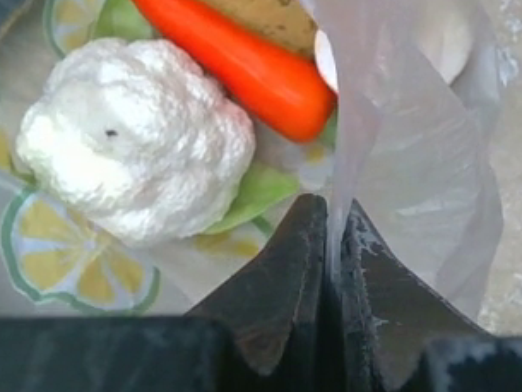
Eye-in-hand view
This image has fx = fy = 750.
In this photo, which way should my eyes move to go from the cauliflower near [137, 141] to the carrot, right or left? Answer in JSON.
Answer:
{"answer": "right"}
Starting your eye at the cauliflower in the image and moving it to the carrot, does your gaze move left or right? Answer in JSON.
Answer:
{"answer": "right"}
